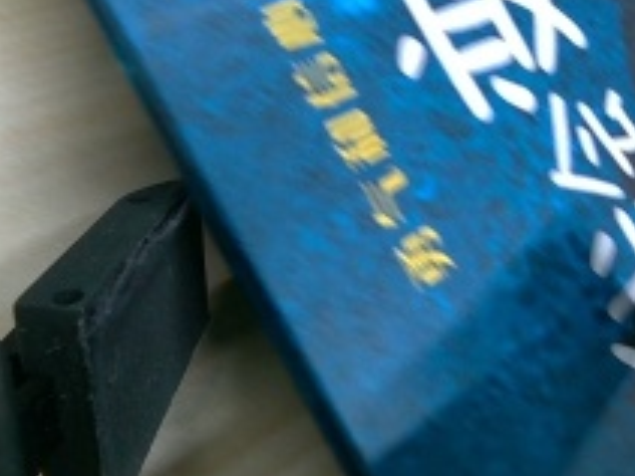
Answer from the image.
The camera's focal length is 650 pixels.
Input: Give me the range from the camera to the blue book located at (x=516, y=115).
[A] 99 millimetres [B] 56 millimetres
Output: A
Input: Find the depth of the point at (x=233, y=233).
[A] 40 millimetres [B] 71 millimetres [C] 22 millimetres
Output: B
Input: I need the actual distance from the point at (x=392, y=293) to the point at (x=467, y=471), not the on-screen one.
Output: 22 millimetres
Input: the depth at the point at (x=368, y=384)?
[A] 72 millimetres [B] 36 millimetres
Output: A
